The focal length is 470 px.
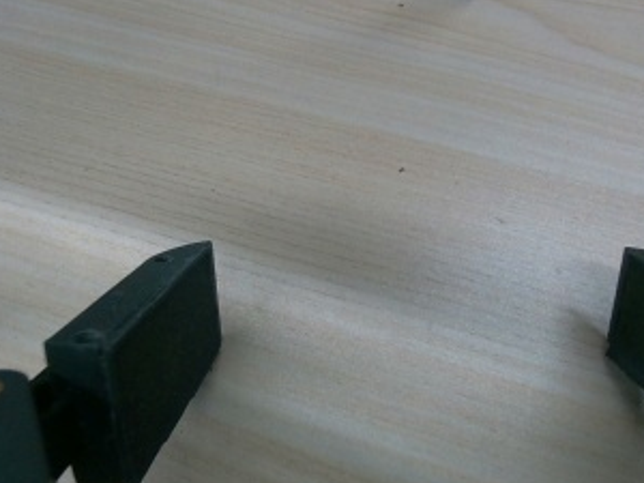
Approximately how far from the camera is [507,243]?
0.358 feet

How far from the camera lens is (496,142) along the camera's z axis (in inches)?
4.84

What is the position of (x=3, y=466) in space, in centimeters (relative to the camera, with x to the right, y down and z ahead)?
(-3.0, 2.1, 4.7)

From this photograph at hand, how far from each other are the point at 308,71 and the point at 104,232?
7.3 centimetres

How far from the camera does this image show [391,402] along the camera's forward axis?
0.312 feet

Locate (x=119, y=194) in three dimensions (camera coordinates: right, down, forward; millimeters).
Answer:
(-52, -12, 126)

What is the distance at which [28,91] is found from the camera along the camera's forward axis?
0.482 ft

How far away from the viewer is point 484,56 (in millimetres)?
139

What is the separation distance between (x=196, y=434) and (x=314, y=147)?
0.07 meters

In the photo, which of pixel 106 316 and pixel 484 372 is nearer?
pixel 106 316

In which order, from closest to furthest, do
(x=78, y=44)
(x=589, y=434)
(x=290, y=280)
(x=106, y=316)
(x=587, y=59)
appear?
(x=106, y=316) → (x=589, y=434) → (x=290, y=280) → (x=587, y=59) → (x=78, y=44)

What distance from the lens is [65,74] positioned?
149 millimetres

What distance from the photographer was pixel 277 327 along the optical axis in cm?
10.5

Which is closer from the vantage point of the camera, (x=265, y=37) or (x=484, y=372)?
(x=484, y=372)

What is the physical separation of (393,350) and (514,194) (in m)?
0.05

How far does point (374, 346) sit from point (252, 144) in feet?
0.21

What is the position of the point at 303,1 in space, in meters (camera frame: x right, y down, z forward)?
(-0.006, -0.081, 0.157)

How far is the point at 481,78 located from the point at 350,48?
42 mm

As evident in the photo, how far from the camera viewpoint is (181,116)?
0.14 m

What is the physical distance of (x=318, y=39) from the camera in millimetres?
148

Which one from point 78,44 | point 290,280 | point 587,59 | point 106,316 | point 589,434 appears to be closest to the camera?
point 106,316

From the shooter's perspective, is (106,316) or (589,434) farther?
(589,434)

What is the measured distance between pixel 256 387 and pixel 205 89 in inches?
3.49
